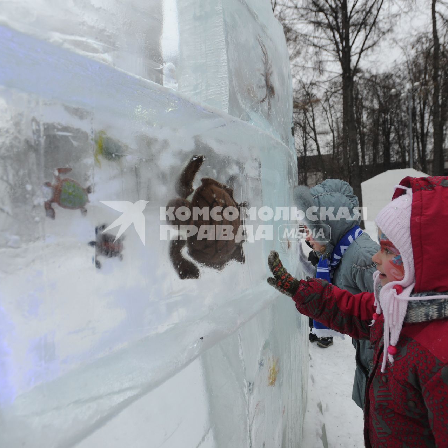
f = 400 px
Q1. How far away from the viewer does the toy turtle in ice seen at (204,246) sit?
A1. Estimated at 86.8 centimetres.

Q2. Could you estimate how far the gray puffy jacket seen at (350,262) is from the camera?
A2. Somewhere near 129.1 centimetres.

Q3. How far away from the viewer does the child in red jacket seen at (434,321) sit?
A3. Depth: 73.1 centimetres.

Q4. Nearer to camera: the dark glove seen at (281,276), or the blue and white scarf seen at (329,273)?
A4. The dark glove, it seems.

